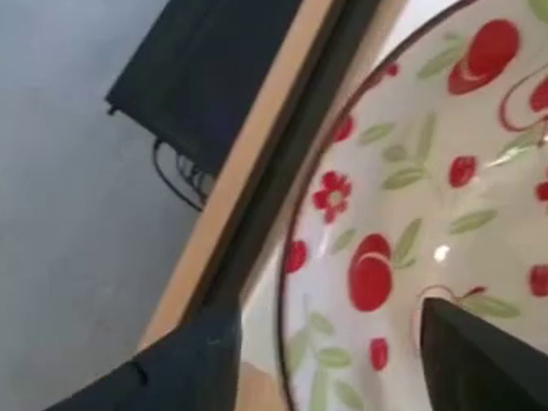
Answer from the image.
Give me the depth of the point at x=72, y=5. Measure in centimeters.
Maybe 123.3 centimetres.
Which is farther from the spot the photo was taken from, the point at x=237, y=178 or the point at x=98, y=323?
That would be the point at x=98, y=323.
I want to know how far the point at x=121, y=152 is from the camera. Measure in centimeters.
Somewhere near 119.6 centimetres.
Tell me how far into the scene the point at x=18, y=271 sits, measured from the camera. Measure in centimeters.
Estimated at 121.5 centimetres.
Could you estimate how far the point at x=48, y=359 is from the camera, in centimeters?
I'd say 119.2 centimetres.
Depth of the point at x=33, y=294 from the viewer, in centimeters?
It's about 120.7 centimetres away.
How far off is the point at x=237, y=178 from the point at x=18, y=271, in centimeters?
My estimate is 111.2 centimetres.
